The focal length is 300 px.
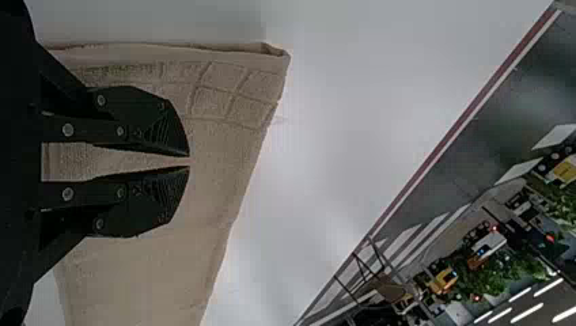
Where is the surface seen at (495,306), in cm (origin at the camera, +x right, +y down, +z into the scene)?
(719.4, 503.1, 1011.9)

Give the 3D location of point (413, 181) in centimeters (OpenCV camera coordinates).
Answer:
(137.9, 21.6, 322.7)

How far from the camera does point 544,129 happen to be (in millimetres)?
4759

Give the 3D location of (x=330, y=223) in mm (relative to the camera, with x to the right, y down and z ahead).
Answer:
(80, 116, 555)

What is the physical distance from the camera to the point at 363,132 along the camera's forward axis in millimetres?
398

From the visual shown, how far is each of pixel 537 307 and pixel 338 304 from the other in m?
6.636

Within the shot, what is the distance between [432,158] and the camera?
304.8 centimetres

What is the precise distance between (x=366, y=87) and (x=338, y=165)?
0.127m

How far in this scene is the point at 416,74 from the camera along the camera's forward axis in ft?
1.198

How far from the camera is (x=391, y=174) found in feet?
1.764

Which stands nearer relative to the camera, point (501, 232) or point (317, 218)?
point (317, 218)

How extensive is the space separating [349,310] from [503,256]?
6766 millimetres

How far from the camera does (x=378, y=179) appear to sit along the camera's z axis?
52.5cm

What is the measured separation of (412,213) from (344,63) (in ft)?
14.090

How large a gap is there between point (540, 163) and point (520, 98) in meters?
5.224

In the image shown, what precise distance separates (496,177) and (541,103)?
2.168 m

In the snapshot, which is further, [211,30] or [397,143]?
[397,143]

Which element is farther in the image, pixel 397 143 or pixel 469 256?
pixel 469 256

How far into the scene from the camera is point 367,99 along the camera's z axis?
355 mm

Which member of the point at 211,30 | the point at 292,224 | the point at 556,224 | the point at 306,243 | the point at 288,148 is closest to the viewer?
the point at 211,30

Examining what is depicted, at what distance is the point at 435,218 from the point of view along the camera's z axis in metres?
5.077

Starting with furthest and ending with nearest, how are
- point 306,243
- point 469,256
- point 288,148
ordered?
1. point 469,256
2. point 306,243
3. point 288,148

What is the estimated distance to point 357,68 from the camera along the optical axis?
0.310 m
